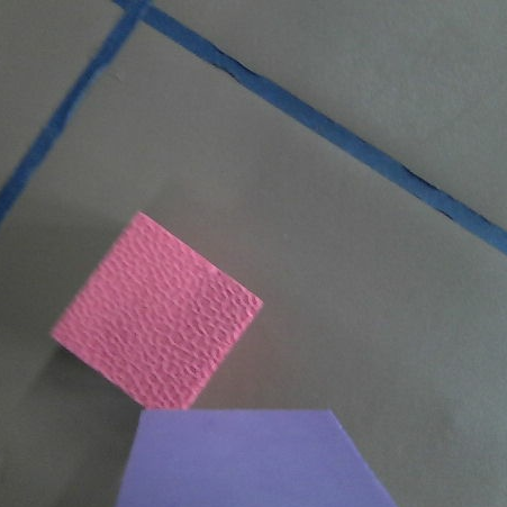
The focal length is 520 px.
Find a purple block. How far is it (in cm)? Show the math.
Pixel: (249, 478)
Edges: (124, 474), (374, 474)
Size in the image = 374 - 124 = 250 px
True size ≈ 6.1 cm
Distance = focal length · true size / size in the image = 520 · 6.1 / 250 = 12.7 cm
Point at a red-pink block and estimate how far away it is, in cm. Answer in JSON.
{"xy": [159, 326], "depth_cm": 20.2}
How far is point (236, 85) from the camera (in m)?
0.27
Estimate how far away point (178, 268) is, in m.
0.20
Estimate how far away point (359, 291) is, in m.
0.26
